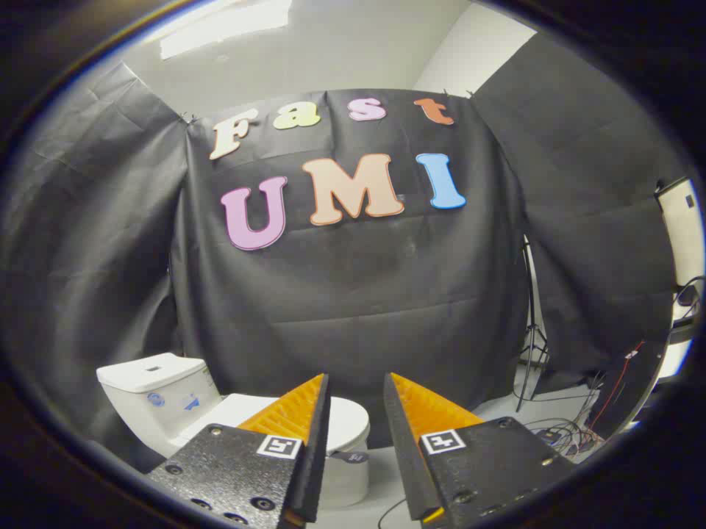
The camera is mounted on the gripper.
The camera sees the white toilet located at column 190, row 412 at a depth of 33.8 cm.
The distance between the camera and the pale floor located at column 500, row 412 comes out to 67.7 cm.
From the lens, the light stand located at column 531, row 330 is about 78.3 cm away.
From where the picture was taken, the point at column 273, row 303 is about 75.5 cm away.
